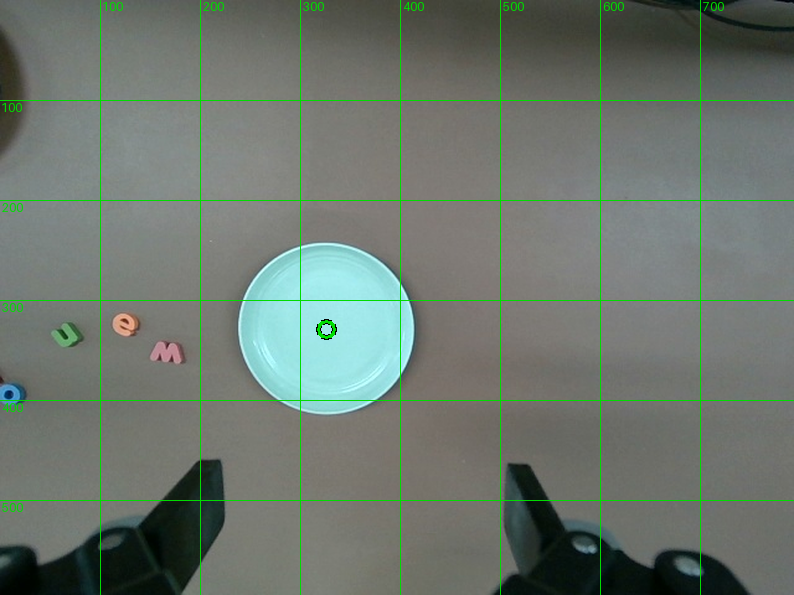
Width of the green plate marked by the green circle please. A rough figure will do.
20 cm
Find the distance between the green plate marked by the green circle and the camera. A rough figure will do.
57 cm
